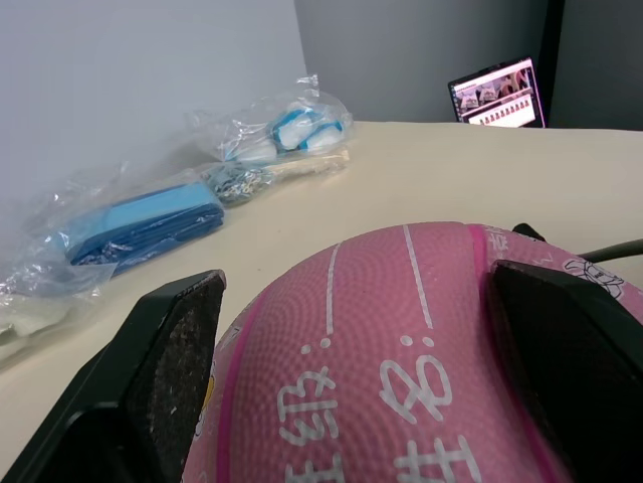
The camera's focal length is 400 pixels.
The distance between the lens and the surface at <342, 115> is 684 millimeters.
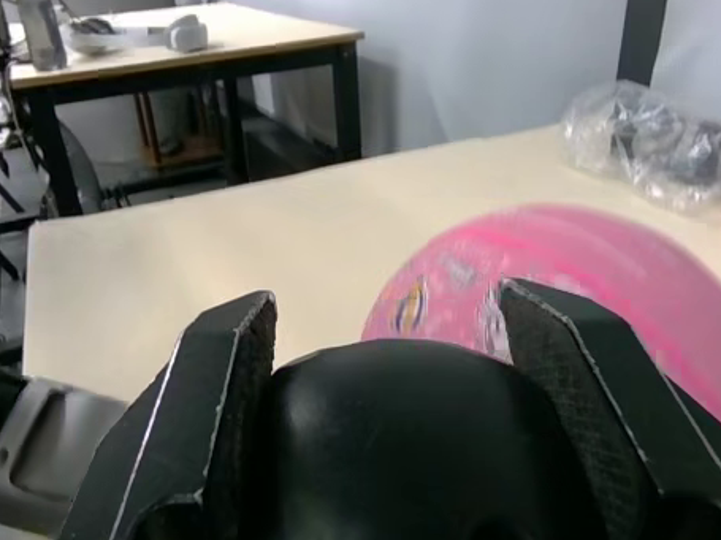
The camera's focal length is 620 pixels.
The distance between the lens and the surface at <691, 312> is 230 millimeters.
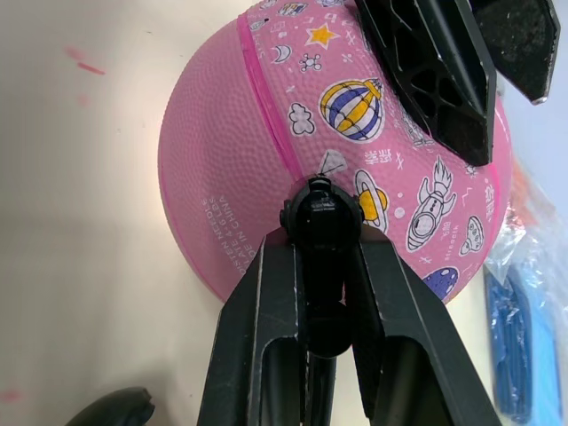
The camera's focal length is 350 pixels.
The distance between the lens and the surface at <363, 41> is 107 millimeters.
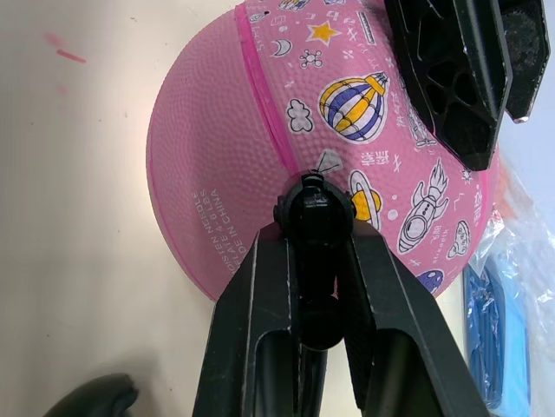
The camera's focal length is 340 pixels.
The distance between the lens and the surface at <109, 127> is 211 millimeters.
